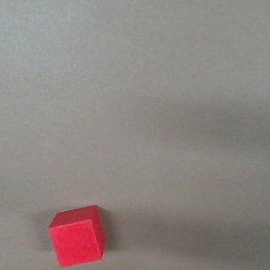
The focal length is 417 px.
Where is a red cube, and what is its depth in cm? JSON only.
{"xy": [76, 236], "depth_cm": 31.2}
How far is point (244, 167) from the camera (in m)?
0.325
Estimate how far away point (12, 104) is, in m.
0.321
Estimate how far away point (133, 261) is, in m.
0.352
